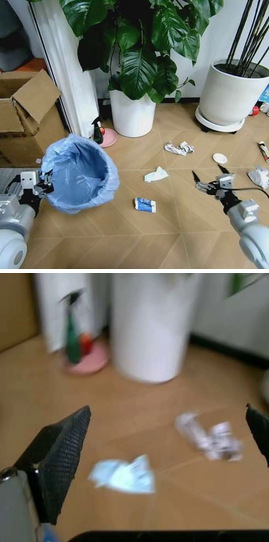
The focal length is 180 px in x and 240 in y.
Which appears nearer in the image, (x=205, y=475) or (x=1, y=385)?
(x=205, y=475)

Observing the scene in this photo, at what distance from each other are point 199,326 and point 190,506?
890mm

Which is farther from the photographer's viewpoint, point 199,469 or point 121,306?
point 121,306

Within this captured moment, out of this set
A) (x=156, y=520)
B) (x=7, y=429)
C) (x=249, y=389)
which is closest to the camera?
(x=156, y=520)

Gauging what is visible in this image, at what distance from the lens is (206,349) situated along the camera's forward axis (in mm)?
1128

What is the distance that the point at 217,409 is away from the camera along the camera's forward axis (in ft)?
2.466

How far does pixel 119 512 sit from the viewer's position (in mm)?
451

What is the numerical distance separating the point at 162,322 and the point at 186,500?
48.1 cm

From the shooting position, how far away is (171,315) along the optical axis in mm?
679

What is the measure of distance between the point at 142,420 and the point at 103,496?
0.854ft

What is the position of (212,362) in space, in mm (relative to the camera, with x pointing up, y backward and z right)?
(193, -1017, 452)

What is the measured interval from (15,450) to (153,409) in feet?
1.507

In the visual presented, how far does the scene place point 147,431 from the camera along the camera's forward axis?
63.2 centimetres

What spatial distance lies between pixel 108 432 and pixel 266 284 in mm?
994

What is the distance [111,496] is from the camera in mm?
473

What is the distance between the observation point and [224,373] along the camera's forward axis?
955mm

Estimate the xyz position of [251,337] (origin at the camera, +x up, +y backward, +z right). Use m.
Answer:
(0.310, -1.008, 0.686)

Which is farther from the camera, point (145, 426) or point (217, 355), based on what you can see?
point (217, 355)

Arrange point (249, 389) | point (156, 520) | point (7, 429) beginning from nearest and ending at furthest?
1. point (156, 520)
2. point (7, 429)
3. point (249, 389)

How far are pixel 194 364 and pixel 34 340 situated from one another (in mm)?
840

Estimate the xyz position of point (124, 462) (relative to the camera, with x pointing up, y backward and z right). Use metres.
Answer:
(-0.124, -0.543, -0.031)

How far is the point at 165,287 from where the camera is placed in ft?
2.058

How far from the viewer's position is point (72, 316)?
0.770 metres
